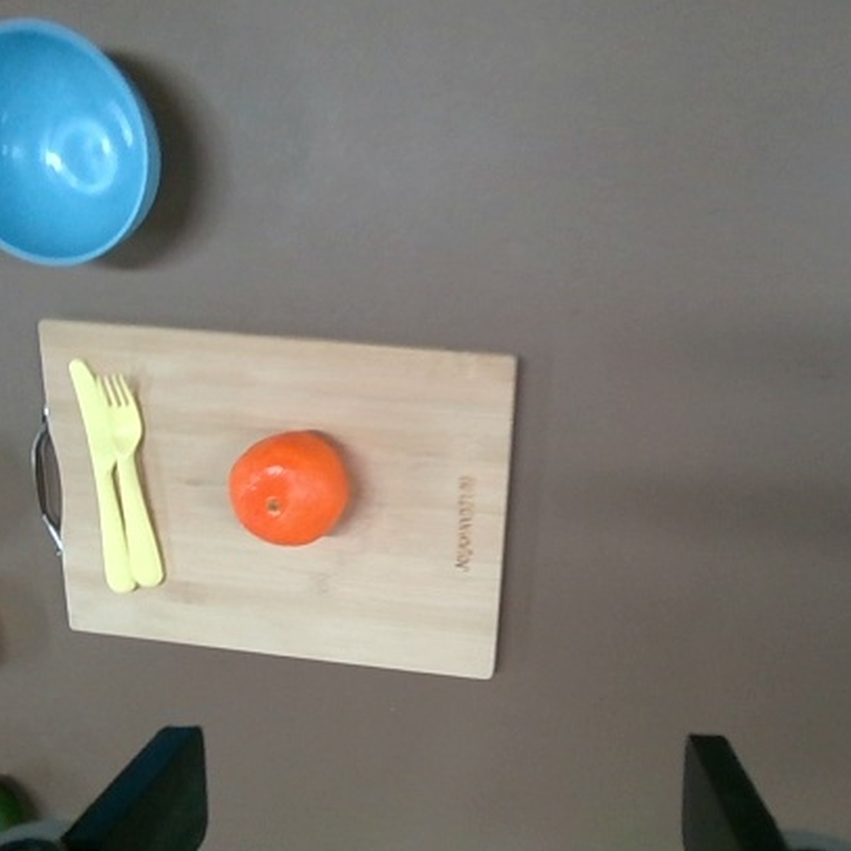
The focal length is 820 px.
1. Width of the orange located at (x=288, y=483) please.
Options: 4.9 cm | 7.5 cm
7.5 cm
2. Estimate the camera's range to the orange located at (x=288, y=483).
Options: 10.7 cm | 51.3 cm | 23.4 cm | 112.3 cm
51.3 cm
